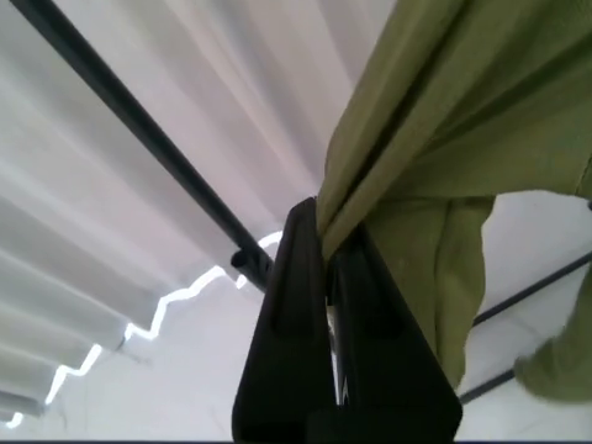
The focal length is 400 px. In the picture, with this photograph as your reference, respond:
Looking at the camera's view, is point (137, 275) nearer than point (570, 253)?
No

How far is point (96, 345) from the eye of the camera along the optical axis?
4.486ft

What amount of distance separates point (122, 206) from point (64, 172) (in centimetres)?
17.9

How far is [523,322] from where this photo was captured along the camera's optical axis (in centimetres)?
94.9

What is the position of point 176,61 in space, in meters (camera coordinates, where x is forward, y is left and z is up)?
(0.919, 0.277, 0.375)

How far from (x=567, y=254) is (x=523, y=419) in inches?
16.45

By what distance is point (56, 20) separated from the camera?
26.7 cm

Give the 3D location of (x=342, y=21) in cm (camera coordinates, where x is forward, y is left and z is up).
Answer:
(97.2, -11.3, 48.9)

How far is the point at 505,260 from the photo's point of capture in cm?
104.7

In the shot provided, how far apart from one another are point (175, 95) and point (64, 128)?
0.265 m

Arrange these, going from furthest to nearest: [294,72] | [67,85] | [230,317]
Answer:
[230,317]
[294,72]
[67,85]

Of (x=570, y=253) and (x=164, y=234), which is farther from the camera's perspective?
(x=164, y=234)

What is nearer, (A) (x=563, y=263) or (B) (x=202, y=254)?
(A) (x=563, y=263)

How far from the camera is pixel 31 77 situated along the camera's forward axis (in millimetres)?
798

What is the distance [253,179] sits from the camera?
4.034 feet

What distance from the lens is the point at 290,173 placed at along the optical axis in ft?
4.101

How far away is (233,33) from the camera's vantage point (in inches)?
35.83

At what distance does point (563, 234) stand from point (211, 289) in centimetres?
106.1

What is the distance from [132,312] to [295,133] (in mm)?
812

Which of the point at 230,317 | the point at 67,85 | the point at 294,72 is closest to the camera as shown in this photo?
the point at 67,85

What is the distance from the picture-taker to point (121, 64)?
880 millimetres

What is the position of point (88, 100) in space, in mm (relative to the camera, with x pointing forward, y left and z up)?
(892, 473, 277)

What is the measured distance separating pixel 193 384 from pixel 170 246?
1.414 feet
